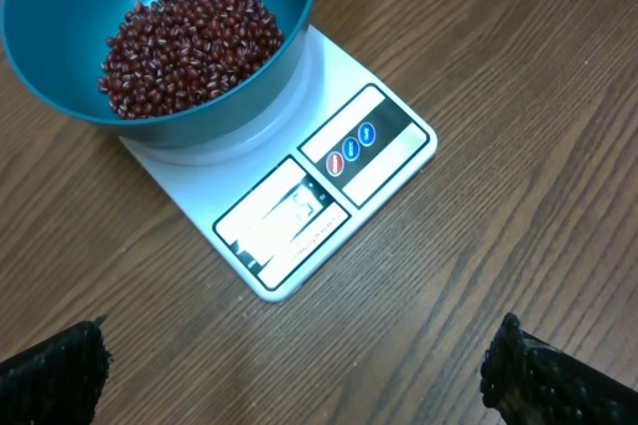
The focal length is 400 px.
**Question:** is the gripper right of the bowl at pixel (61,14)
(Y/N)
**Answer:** Y

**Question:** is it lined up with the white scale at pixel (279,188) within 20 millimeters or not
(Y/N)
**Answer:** N

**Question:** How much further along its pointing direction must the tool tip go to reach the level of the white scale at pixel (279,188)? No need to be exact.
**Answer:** 16 centimeters

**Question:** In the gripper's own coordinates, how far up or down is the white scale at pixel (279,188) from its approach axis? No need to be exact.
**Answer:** 3 centimeters down

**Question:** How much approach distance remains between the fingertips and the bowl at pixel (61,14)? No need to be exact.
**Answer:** 19 centimeters

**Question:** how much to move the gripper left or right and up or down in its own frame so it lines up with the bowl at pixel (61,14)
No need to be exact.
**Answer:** 14 centimeters left and 7 centimeters up

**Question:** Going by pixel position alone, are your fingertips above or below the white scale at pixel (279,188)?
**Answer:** below

